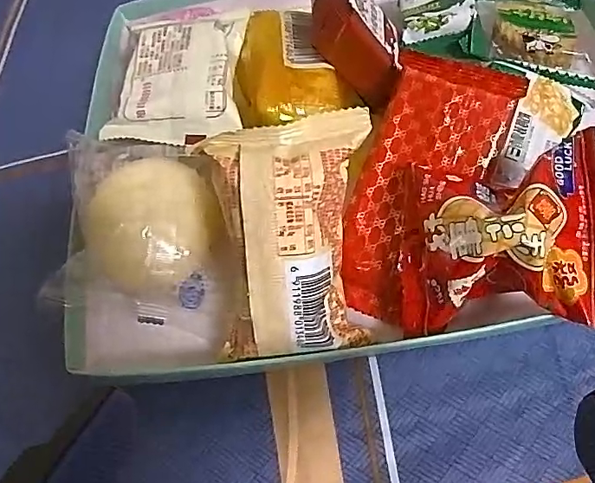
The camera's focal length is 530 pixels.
[request] How far into the scene is the point at (59, 235), counting from the camera?
[reply] 26.9 cm.
[request] What depth would a depth sensor at the camera report for the point at (472, 445)?
[reply] 19.2 cm.
[request] Find the depth of the point at (193, 232).
[reply] 21.2 cm.
[request] What is the depth value of the point at (353, 312)?
[reply] 22.4 cm.
